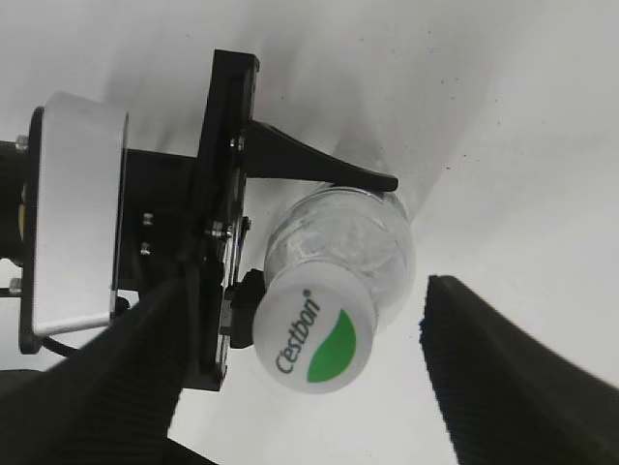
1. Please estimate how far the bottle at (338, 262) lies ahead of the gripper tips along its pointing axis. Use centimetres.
2.1 centimetres.
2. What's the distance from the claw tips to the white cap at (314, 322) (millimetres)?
4 millimetres.
